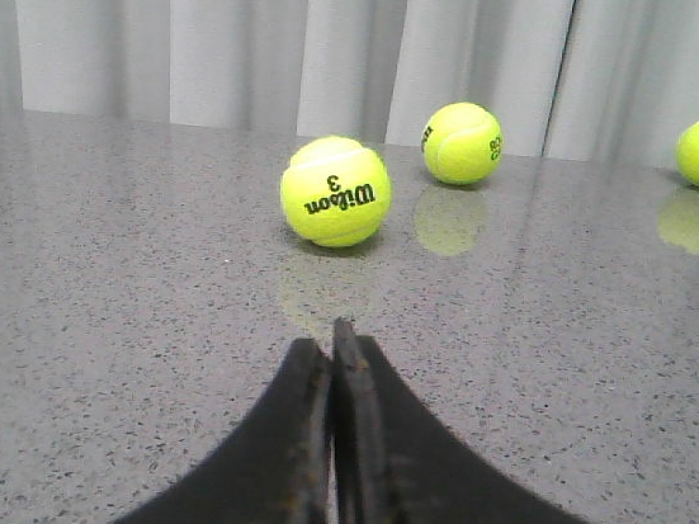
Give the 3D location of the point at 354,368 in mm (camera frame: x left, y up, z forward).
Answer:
(-1, -18, 105)

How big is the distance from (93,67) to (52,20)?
0.059 metres

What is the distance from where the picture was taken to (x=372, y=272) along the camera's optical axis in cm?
38.4

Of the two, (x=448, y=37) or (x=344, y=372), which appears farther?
(x=448, y=37)

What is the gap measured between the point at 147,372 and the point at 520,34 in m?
0.513

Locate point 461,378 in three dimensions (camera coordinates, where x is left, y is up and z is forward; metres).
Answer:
(-0.051, -0.053, 0.288)

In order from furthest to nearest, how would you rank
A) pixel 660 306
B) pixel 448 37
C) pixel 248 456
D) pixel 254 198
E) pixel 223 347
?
1. pixel 448 37
2. pixel 254 198
3. pixel 660 306
4. pixel 223 347
5. pixel 248 456

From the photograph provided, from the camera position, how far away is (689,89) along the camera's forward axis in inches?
25.36

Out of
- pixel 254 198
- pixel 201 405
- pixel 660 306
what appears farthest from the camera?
pixel 254 198

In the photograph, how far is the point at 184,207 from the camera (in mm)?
467

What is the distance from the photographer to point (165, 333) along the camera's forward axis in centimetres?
30.5

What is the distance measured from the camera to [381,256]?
0.406 m

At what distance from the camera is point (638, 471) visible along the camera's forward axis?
241 millimetres

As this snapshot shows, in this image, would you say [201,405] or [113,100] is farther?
[113,100]

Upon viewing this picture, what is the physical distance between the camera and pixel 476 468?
7.5 centimetres

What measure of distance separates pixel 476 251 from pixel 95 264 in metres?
0.244

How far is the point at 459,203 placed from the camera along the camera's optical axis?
51.5cm

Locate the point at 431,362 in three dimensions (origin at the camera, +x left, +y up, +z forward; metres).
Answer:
(-0.039, -0.047, 0.299)

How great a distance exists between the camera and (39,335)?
0.295m

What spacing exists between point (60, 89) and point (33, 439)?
0.549m

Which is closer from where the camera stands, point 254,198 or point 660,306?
point 660,306

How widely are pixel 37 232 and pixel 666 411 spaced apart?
0.375 m

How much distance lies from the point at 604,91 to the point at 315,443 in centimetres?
64.0
